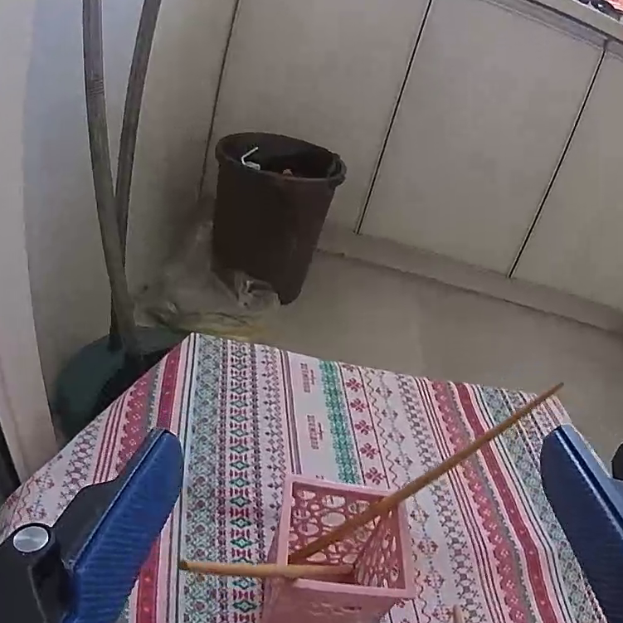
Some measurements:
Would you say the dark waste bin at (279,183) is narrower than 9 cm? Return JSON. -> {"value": false}
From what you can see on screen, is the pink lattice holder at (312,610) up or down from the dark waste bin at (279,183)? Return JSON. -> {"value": "down"}
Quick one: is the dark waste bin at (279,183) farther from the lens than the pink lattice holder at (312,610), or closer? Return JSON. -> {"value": "farther"}
